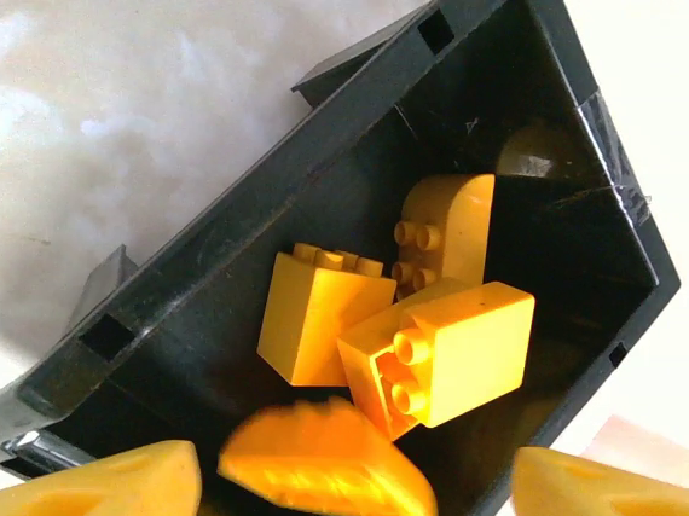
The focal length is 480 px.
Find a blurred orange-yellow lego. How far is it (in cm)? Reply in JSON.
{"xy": [330, 465], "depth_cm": 13.4}
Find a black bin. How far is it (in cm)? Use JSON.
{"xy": [155, 302], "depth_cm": 9.2}
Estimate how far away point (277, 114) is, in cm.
16.5
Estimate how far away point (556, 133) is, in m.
0.137
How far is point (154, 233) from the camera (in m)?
0.157
